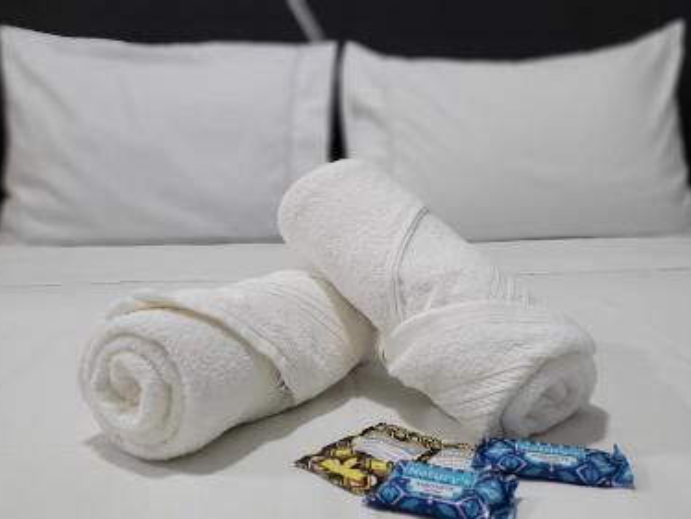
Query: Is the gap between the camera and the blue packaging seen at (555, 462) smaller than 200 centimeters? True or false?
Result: True.
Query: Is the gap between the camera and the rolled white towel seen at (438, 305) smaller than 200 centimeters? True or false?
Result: True.
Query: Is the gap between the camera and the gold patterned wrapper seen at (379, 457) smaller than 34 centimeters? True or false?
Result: False.
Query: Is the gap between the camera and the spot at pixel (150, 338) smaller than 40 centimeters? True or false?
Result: False.
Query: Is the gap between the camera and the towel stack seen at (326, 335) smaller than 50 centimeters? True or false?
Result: False.
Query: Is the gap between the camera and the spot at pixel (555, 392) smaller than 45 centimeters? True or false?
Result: False.
